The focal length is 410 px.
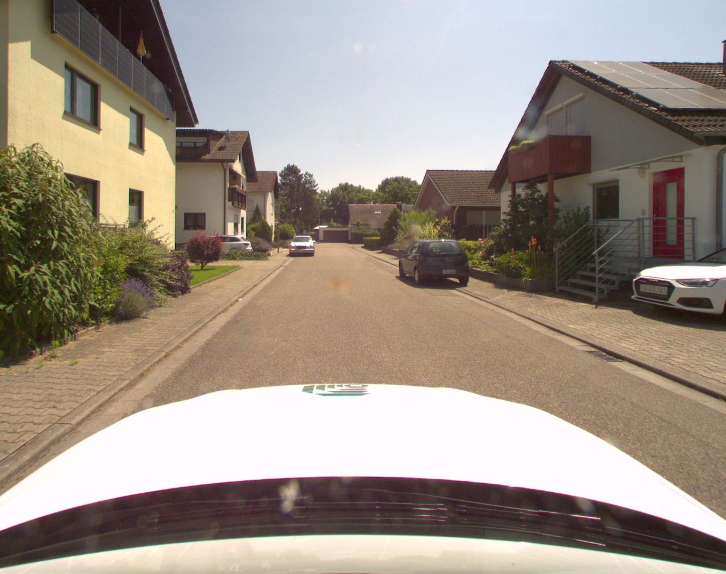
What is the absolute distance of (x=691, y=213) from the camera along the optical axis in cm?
973

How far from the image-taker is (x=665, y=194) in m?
10.5

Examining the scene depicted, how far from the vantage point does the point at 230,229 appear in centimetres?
2785

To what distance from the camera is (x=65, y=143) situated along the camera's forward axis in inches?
361

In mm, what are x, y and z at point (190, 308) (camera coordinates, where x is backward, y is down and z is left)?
(-7923, 401, 3450)

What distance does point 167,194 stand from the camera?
16154 millimetres

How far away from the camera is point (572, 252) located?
12.3 metres

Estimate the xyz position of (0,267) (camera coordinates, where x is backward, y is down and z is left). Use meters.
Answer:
(-4.59, -0.22, 4.43)

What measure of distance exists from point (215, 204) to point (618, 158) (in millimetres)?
23026

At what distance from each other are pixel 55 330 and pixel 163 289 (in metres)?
3.37

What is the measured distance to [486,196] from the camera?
89.5 ft

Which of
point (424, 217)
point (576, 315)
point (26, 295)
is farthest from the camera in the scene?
point (424, 217)

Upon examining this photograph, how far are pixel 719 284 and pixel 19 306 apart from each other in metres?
10.4

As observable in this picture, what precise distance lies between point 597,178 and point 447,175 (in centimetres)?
1847

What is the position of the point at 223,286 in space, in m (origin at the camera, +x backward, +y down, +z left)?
(-11.19, -0.03, 3.95)

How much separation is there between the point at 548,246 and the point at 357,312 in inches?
295

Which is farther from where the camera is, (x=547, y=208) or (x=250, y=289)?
(x=547, y=208)

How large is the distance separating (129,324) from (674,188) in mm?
12307

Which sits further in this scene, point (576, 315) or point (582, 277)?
point (582, 277)

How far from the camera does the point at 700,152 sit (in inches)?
369

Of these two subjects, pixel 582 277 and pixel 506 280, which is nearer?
pixel 582 277

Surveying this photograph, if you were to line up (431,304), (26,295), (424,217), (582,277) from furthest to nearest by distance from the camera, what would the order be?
(424,217)
(582,277)
(431,304)
(26,295)

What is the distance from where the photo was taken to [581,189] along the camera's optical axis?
44.3 feet
